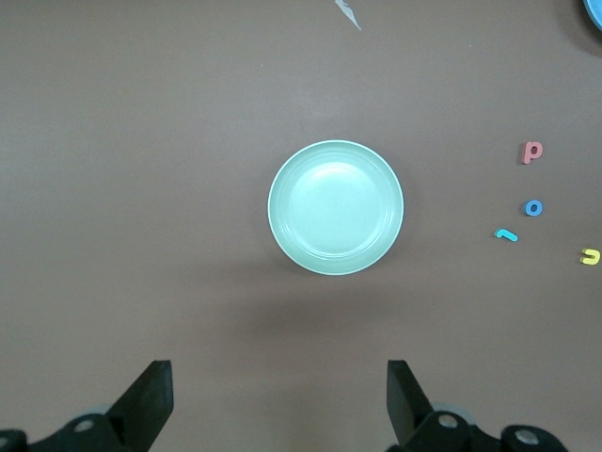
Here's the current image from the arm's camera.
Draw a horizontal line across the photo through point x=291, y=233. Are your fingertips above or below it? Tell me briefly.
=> In the photo, the fingertips are below point x=291, y=233.
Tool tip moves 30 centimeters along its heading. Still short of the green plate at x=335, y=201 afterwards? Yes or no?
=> Yes
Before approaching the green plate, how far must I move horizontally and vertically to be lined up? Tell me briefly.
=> It needs 5.7 centimeters right and 7.0 centimeters up.
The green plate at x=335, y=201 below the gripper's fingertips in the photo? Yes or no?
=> No.
